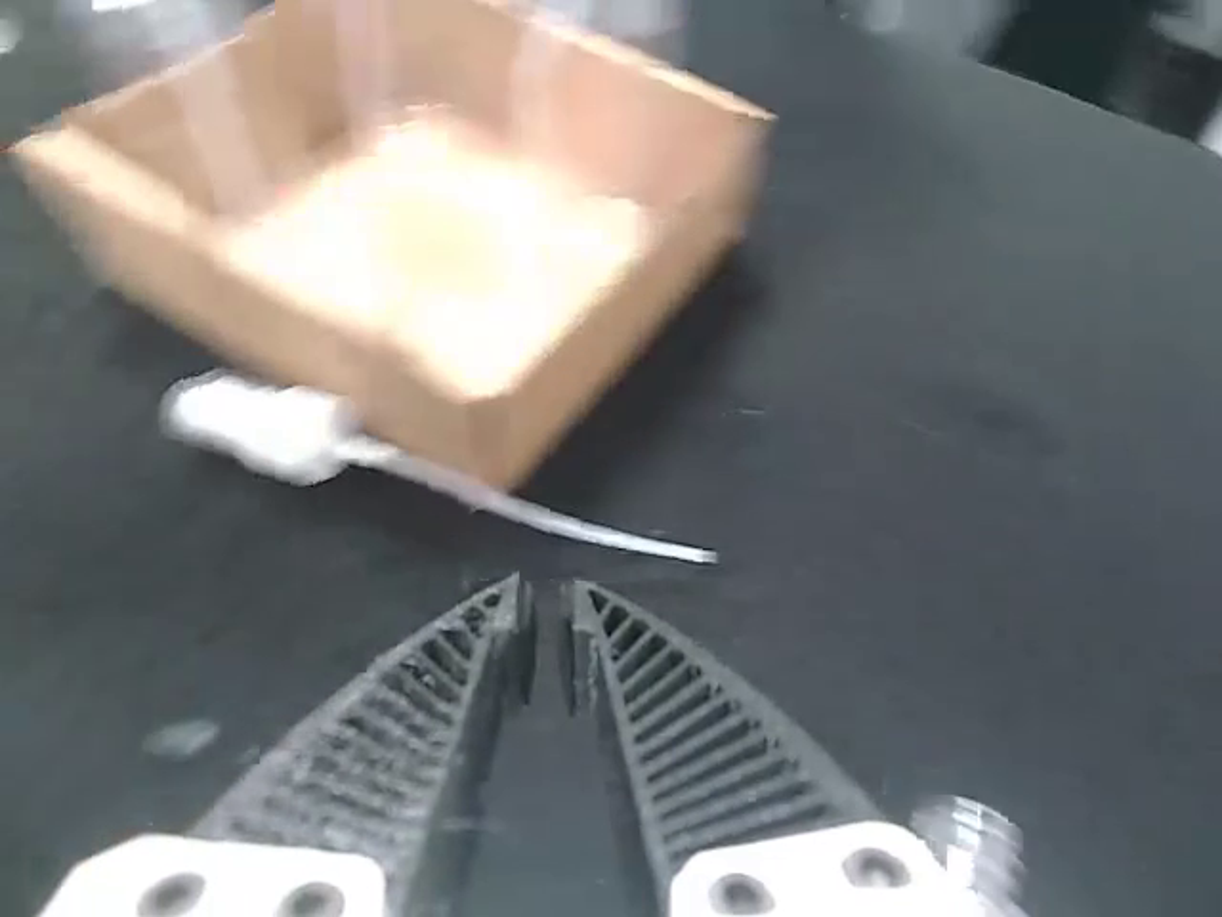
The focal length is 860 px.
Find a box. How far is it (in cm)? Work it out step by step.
Position in the image: (459, 251)
Opposite edges: (167, 71), (664, 319)
Size in the image = sqrt((664 - 167)**2 + (319 - 71)**2) = 555 px
Actual size ~ 18.2 cm
Distance from the camera = focal length * actual size / size in the image = 860 * 18.2 / 555 = 28.2 cm
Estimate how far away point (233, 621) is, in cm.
22.1
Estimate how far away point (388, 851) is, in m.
0.080
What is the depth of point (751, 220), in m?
0.306
